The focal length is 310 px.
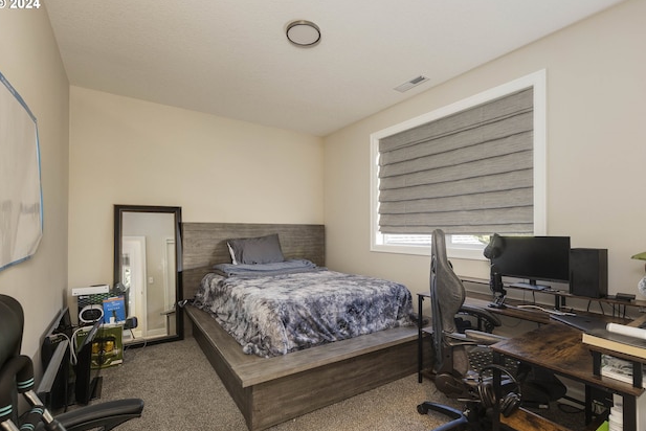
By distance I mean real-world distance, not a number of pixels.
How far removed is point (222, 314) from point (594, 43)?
3.70 meters

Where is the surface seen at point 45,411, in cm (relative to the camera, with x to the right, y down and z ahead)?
(-80, 57, 90)

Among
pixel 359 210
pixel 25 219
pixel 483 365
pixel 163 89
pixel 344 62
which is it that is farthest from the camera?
pixel 359 210

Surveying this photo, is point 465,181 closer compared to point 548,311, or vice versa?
point 548,311

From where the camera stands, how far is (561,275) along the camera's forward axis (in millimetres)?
2119

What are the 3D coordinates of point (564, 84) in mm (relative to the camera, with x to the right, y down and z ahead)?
(1816, -985, 2304)

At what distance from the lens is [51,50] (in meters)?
2.35

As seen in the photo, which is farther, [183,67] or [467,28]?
[183,67]

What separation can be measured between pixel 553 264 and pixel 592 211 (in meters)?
0.46

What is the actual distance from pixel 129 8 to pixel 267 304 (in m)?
2.26

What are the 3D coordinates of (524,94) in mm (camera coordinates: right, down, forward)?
(1673, -1005, 2558)

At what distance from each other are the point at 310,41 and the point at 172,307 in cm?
318

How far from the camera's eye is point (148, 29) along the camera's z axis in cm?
234

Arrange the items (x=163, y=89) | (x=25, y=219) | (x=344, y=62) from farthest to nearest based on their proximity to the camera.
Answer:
(x=163, y=89), (x=344, y=62), (x=25, y=219)

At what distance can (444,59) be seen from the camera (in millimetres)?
2722

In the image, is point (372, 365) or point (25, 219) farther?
point (372, 365)

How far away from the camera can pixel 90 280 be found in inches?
129

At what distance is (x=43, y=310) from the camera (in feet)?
6.82

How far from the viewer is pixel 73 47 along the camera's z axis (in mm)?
2584

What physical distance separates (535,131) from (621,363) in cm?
187

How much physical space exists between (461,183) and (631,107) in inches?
50.5

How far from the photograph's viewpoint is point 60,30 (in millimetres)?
2364

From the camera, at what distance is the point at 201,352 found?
3.22m
